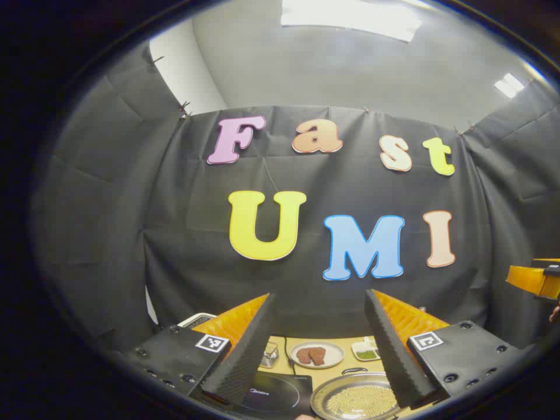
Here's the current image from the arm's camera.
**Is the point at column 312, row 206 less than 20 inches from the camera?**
No

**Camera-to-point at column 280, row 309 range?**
27.6 inches

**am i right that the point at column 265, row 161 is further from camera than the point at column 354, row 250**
Yes

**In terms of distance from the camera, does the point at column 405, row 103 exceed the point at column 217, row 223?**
Yes

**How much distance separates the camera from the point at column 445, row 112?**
52.9 inches

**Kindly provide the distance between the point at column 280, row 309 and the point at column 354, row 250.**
17.1 inches

